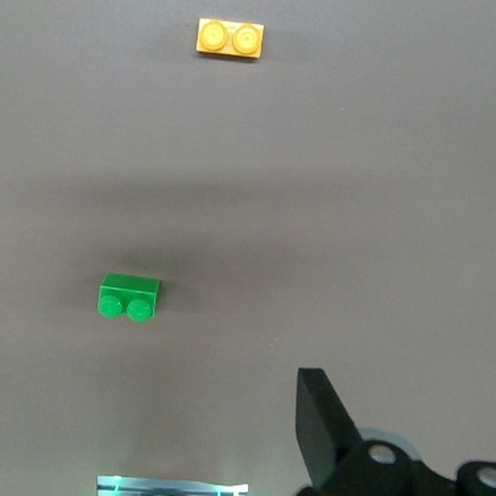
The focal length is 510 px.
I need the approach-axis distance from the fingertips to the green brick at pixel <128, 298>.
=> 38.7 cm
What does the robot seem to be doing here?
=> Probably picking up or sorting toy bricks.
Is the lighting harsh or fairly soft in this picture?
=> It's fairly soft, with only faint, blurry shadows on the grey surface.
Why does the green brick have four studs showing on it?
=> It shows only two studs.
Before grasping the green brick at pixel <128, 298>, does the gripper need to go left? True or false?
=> True
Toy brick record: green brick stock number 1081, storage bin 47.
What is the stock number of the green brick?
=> 1081
